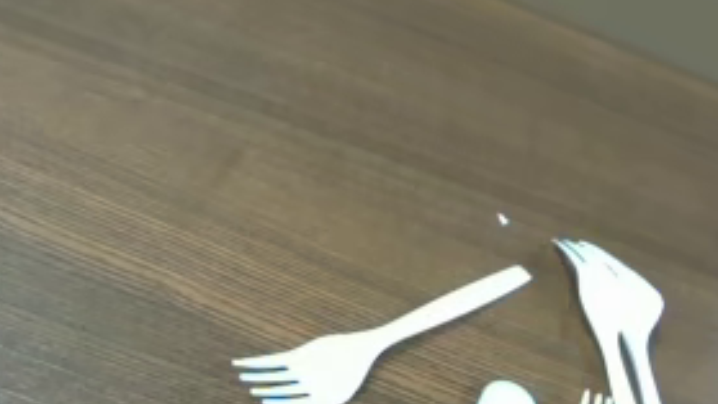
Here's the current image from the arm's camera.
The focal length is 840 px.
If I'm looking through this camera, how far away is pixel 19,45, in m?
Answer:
It's about 0.387 m away.
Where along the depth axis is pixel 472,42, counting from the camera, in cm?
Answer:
Its depth is about 54.1 cm.
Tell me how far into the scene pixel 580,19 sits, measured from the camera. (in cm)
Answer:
Looks like 60.8 cm.
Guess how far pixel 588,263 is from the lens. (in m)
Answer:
Its depth is about 0.382 m.
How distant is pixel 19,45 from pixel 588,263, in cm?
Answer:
It's about 28.2 cm.
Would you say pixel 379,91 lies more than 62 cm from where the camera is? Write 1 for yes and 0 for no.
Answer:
0
